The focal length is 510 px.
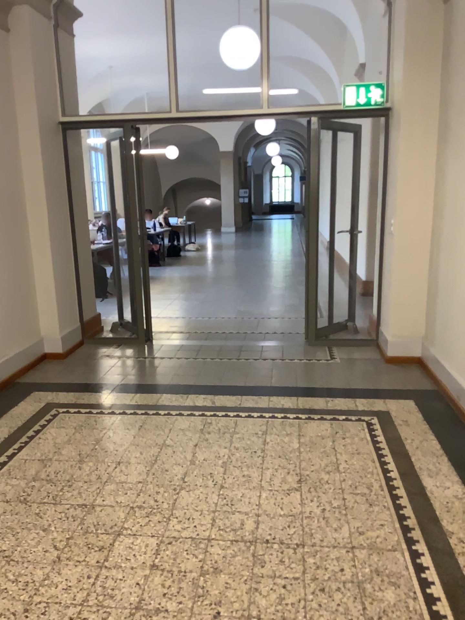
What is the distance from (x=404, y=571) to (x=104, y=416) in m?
2.14

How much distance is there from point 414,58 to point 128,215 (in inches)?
112

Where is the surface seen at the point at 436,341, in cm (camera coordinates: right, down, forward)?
(162, 30, 402)

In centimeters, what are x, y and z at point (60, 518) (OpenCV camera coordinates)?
(-79, 99, 234)

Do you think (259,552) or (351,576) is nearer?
(351,576)

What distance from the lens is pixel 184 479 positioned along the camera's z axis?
265cm

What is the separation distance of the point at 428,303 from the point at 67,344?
3292mm

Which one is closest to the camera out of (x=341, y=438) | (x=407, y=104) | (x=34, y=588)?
(x=34, y=588)

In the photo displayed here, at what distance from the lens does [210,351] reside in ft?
15.5

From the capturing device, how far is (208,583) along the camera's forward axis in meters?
1.94

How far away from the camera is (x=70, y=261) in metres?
4.92

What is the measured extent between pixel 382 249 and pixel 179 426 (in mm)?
2372

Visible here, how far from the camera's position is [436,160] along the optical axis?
13.1ft

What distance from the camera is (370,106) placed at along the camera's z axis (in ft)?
14.7

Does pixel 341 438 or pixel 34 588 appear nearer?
pixel 34 588

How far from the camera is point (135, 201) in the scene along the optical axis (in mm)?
4961

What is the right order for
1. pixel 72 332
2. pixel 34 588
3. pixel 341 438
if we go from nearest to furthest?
pixel 34 588 < pixel 341 438 < pixel 72 332

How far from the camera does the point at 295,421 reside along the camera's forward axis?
10.8 feet

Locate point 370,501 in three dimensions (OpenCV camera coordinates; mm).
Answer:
(665, 947, 2434)

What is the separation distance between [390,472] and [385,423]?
1.92ft

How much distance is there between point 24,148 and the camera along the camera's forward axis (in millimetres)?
4312

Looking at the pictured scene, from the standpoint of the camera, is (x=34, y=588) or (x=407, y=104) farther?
(x=407, y=104)

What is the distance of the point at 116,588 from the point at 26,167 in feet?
11.6
